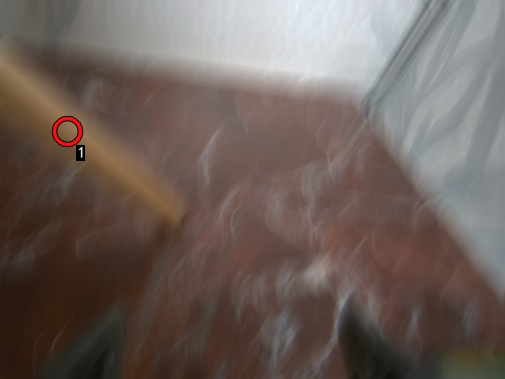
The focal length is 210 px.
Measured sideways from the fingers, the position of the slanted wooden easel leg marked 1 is eight centimetres left.
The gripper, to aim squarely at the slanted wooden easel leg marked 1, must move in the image up.
